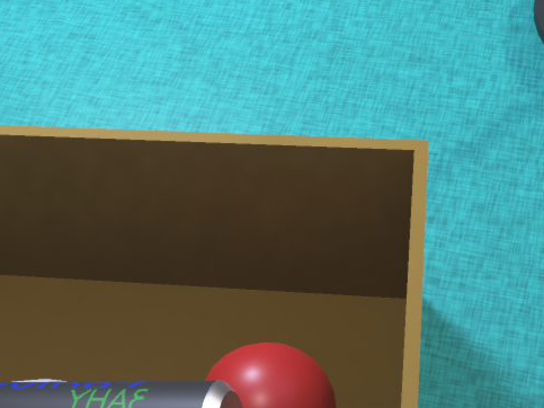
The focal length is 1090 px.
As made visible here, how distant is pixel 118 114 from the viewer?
68.5 centimetres

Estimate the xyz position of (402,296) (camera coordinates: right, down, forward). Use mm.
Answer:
(69, 49, 577)

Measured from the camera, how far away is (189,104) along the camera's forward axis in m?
0.686

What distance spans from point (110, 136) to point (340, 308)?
0.518 ft

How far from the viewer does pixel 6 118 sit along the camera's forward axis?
0.690m

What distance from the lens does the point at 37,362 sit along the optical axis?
0.568 m

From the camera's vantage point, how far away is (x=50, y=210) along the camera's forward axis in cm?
55.4

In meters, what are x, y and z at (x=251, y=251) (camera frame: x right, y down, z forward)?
(-0.010, 0.025, 0.561)

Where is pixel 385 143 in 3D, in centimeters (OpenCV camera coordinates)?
(5.1, -2.7, 49.1)

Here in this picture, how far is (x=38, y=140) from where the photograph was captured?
0.513m

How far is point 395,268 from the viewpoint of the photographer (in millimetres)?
558

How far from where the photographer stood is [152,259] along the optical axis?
0.578 m

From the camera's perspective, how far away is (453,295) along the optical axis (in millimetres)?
580
